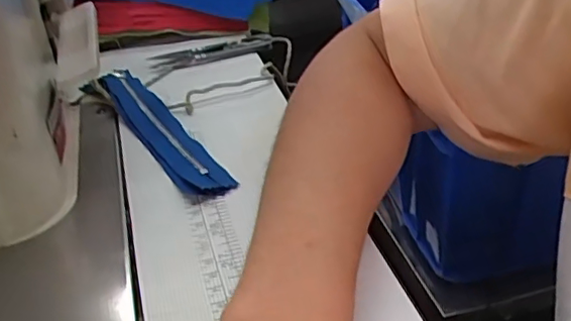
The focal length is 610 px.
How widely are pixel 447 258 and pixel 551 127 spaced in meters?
0.322

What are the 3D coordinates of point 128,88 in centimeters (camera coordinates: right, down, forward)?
(-11.7, -5.4, 45.2)

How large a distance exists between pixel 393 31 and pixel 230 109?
0.152 metres

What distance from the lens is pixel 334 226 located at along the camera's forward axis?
255 mm

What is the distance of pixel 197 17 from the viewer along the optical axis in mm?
523

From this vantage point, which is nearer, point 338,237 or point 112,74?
point 338,237

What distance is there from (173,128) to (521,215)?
0.353 m

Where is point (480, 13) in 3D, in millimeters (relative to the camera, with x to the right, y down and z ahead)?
(92, -69, 286)

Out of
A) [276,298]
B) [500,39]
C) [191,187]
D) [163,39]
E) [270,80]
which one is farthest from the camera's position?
[163,39]

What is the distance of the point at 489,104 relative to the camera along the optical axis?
297 mm

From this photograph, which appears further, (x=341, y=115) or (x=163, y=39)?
(x=163, y=39)

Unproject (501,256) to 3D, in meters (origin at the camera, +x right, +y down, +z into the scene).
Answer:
(0.214, 0.095, 0.598)

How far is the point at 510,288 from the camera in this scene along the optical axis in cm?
59.7

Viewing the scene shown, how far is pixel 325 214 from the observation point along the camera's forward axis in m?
0.260

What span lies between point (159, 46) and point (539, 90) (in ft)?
1.077

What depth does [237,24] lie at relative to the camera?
53.1 cm

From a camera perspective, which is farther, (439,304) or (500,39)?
(439,304)

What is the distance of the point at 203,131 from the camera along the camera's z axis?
0.405 metres

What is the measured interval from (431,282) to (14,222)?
0.411m

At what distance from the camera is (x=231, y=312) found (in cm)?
22.4

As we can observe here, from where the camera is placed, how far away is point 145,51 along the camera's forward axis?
0.509 meters

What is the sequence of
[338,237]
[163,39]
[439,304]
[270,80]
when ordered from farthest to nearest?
[439,304]
[163,39]
[270,80]
[338,237]

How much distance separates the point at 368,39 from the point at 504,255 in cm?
35.2
